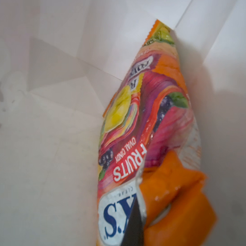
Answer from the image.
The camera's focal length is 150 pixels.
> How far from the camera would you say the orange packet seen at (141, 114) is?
Roughly 96 mm.
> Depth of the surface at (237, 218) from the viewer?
Roughly 88 mm.
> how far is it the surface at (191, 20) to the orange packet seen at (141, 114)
Roughly 84 mm.
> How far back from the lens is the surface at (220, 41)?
Roughly 92 mm.
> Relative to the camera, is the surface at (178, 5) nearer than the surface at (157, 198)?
No.
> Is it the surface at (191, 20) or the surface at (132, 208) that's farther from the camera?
The surface at (191, 20).
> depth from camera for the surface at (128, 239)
Roughly 63 mm.
